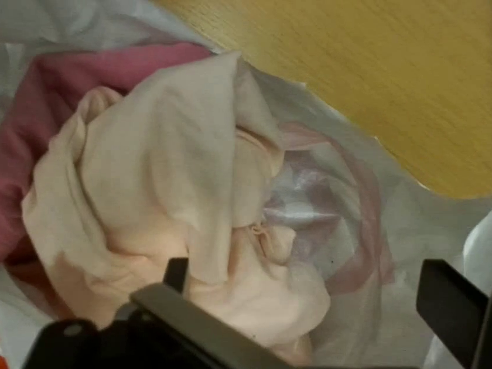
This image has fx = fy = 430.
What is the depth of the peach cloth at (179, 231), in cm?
23.8
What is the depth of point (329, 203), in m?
0.318
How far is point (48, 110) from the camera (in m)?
0.240
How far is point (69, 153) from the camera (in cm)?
22.5
